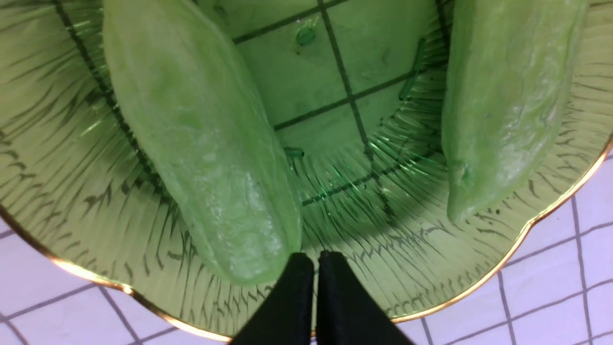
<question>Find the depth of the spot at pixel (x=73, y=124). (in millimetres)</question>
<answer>It's roughly 167 mm from the lens.</answer>
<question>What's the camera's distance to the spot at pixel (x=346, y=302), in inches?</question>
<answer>3.4 in.</answer>
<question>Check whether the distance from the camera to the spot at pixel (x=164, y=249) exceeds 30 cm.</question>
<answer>No</answer>
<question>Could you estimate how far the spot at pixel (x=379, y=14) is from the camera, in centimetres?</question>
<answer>The depth is 18.1 cm.</answer>
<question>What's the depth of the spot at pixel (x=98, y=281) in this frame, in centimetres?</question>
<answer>That's 16.2 cm.</answer>
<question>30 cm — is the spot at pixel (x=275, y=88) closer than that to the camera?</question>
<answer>Yes</answer>
